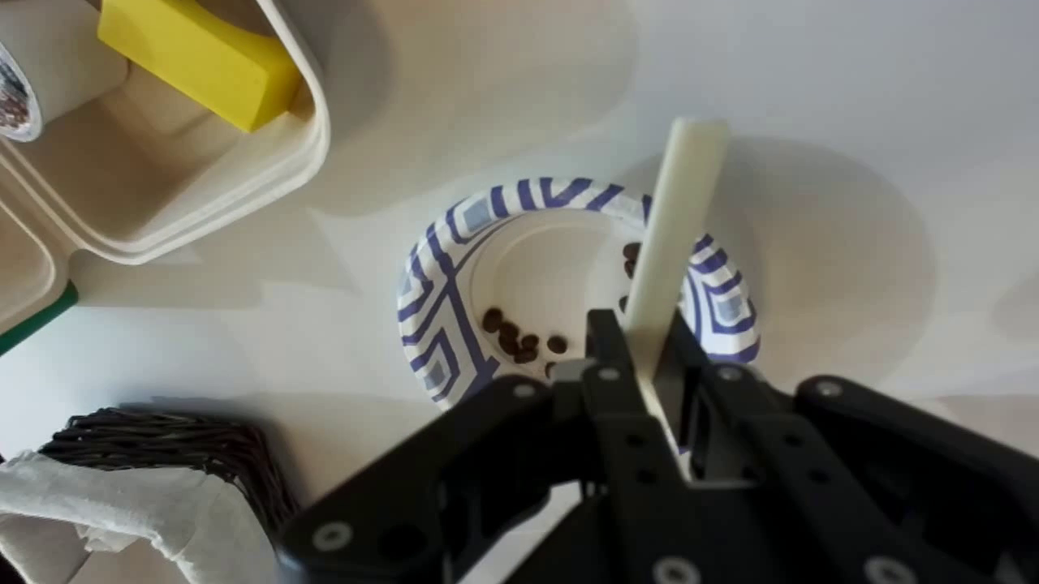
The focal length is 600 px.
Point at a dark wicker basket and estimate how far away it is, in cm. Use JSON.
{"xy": [178, 443], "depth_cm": 35.4}
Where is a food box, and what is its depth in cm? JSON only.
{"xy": [316, 138], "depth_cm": 21.3}
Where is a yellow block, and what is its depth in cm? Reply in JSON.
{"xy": [203, 66], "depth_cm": 21.3}
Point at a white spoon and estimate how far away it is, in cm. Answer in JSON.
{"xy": [678, 230], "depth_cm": 14.1}
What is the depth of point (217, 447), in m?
0.350
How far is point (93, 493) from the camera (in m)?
0.310
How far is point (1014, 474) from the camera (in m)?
0.095
